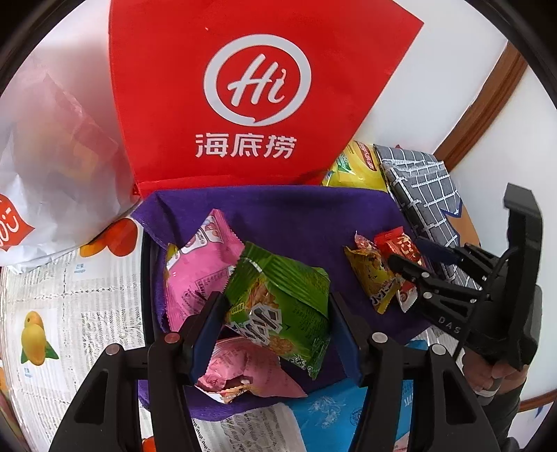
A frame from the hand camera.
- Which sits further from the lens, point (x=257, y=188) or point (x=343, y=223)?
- Point (x=343, y=223)
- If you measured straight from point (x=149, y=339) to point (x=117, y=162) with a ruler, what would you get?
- Approx. 7.3 in
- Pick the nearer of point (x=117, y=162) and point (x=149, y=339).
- Point (x=149, y=339)
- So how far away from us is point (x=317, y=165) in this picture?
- Approx. 9.1 in
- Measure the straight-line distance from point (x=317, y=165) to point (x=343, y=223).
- Approx. 3.5 in
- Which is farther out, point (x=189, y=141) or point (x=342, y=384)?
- Point (x=189, y=141)
